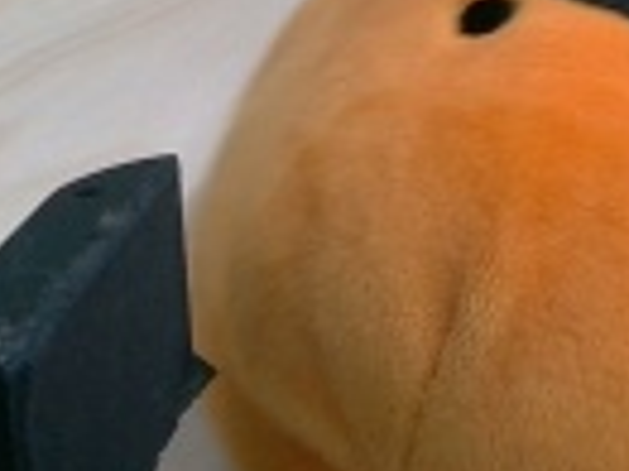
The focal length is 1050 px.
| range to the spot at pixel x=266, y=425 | 0.098 m |
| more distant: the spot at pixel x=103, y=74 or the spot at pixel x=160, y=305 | the spot at pixel x=103, y=74 |
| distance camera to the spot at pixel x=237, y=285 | 0.097 m |
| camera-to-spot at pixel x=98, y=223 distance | 0.081 m |
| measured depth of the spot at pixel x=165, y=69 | 0.217 m |
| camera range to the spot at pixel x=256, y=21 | 0.231 m |
